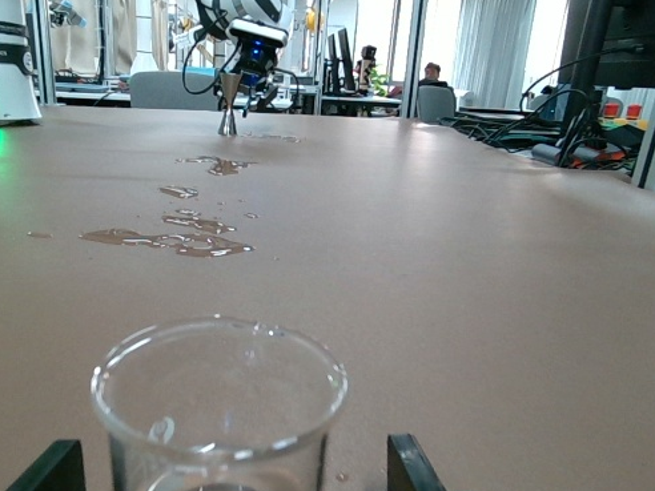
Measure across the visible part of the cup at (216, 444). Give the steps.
True size ≈ 7.2 cm
Endpoints: (111, 444), (325, 444)
Apparent size = 325 - 111 = 214 px
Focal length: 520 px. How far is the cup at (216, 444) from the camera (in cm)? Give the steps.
Depth = focal length * true size / apparent size = 520 * 7.2 / 214 = 17.5 cm
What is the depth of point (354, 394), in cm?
20.5
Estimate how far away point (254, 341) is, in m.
0.242
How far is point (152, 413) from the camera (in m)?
0.187
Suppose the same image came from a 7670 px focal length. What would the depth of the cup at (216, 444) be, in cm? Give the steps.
Depth = focal length * true size / apparent size = 7670 * 7.2 / 214 = 258.1 cm
